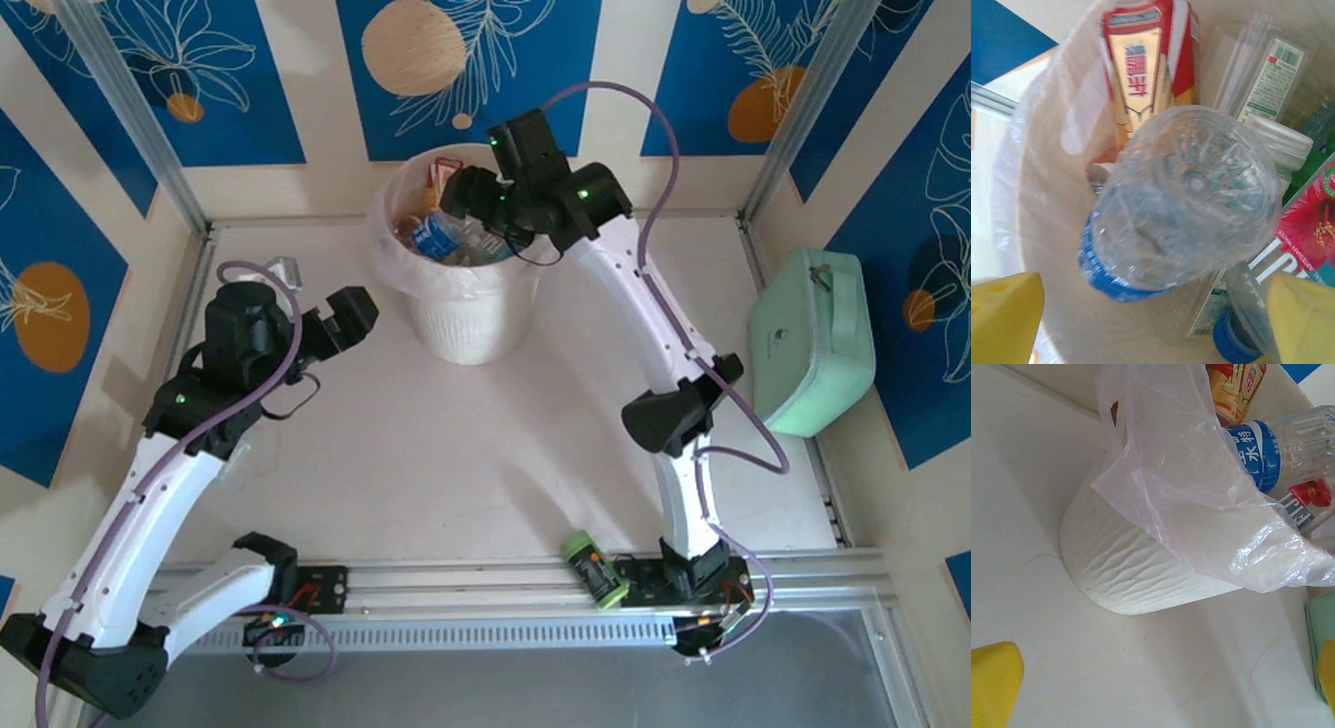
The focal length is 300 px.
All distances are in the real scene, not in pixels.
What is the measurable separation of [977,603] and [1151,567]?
0.20 m

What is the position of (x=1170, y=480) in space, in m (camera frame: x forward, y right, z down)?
(0.198, 0.012, -0.043)

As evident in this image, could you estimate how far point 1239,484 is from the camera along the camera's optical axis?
18.2 cm

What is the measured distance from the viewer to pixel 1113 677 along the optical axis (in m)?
0.39

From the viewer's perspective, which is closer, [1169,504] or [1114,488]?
[1169,504]

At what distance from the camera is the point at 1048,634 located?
0.37m

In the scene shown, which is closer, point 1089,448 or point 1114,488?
point 1114,488

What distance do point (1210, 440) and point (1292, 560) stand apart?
101 millimetres

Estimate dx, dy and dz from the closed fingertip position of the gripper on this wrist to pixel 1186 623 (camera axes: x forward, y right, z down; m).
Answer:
(0.409, 0.052, 0.097)

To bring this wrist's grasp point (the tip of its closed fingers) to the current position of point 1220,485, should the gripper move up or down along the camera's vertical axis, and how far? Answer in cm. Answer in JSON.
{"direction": "up", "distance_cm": 7.3}

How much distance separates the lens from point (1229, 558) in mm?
216

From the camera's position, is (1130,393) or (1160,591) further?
(1160,591)

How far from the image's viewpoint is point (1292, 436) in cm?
24.1

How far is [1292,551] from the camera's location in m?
0.20

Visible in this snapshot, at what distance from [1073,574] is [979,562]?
0.362 ft

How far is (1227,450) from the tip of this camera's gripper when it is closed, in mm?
131

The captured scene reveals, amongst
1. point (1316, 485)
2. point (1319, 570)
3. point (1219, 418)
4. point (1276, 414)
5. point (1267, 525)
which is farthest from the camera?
point (1276, 414)

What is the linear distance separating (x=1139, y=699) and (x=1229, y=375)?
1.312 ft

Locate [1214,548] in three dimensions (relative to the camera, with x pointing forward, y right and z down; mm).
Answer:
(216, 44, 2)

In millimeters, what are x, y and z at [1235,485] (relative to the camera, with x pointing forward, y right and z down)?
(183, 51, -37)

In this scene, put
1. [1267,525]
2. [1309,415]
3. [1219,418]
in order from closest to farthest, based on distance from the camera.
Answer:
[1267,525], [1309,415], [1219,418]

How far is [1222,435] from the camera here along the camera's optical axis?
17.8 centimetres

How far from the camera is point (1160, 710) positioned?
16.28 inches

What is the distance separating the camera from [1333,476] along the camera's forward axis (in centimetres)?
34.2

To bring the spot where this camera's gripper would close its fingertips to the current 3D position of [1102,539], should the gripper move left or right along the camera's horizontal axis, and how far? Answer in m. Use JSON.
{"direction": "left", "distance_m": 0.059}

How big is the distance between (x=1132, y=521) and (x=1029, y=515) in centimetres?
23.2

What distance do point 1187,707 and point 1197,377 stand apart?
1.418 feet
